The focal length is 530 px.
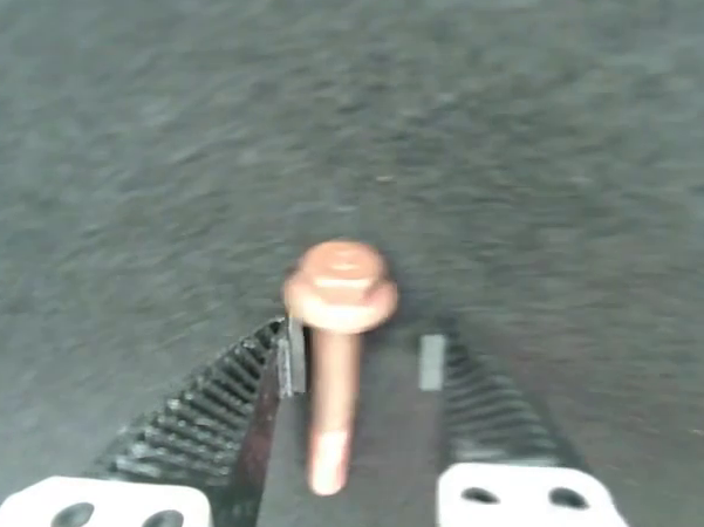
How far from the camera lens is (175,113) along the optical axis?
0.321ft

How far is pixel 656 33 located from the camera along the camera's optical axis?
0.089 metres

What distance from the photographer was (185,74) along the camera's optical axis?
0.310 ft

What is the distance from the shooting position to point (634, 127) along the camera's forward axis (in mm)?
97

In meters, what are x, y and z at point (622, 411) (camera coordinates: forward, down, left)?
(0.133, 0.037, -0.067)

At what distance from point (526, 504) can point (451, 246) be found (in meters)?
0.050

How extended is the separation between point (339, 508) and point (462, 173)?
10.6cm

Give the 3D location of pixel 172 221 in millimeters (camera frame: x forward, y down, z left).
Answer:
(109, -9, 37)

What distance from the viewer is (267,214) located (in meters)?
0.108

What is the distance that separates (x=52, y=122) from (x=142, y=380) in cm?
6.4

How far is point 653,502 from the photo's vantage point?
0.151 meters

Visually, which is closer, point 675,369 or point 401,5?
point 401,5

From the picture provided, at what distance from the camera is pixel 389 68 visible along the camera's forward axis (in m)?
0.093

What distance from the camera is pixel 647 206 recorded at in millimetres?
105

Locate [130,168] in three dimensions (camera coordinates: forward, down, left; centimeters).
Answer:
(10.3, -1.9, 4.3)

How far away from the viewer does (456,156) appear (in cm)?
10.1

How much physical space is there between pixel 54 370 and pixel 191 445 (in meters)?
0.063

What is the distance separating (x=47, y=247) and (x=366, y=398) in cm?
8.0

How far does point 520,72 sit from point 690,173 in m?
0.039

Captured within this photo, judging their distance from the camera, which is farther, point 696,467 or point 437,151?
point 696,467
